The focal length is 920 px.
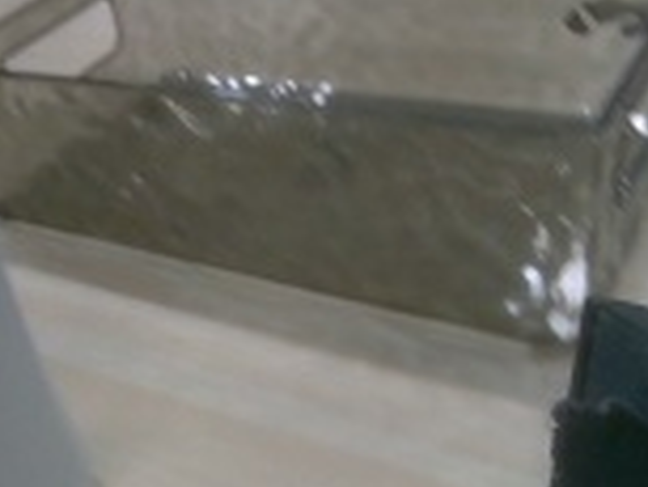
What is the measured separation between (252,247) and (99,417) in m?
0.082

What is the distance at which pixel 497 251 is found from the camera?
286 millimetres

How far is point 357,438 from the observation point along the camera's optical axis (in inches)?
10.94

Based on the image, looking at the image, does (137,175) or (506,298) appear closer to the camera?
(506,298)

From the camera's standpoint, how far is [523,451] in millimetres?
270

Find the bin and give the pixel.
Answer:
(353, 95)

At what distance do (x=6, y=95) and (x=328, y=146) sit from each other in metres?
0.137

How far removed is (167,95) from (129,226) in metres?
0.072

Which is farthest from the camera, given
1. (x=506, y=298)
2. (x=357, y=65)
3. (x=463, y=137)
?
(x=357, y=65)

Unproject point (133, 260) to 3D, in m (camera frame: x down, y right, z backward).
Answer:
(0.007, -0.076, -0.360)

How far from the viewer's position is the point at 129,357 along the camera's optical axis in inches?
12.35

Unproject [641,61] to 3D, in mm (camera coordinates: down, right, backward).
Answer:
(-50, 85, -277)

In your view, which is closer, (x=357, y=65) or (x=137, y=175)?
(x=137, y=175)

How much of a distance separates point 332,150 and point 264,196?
3.6cm

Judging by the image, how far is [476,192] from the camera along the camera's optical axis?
27.6cm

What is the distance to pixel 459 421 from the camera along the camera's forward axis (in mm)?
281

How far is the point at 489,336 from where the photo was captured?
308 mm

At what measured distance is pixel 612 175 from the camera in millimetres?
277
